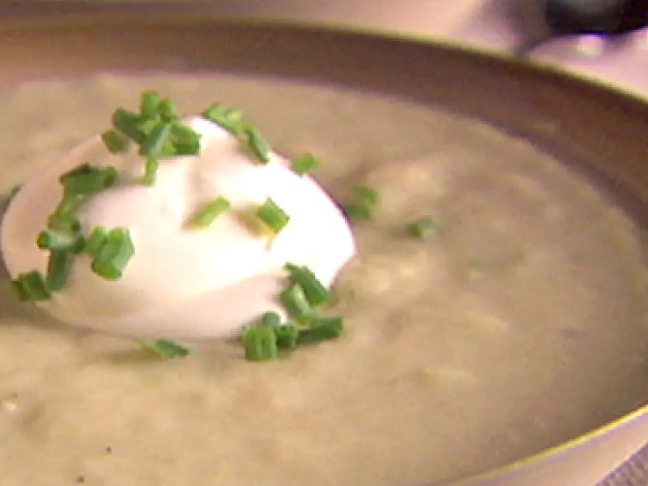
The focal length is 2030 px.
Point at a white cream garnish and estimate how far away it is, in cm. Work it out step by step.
Position in the image: (178, 250)
Edge pixels: (3, 250), (351, 232)
Size in the image = sqrt((351 - 3)^2 + (250 - 232)^2) = 348 px
Real size: about 5.3 cm
Depth = focal length * real size / size in the image = 2030 * 5.3 / 348 = 30.9 cm
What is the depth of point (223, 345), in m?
0.299
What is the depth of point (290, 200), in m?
0.317
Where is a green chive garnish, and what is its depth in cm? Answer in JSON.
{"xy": [88, 179], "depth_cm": 31.2}
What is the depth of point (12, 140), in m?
0.364
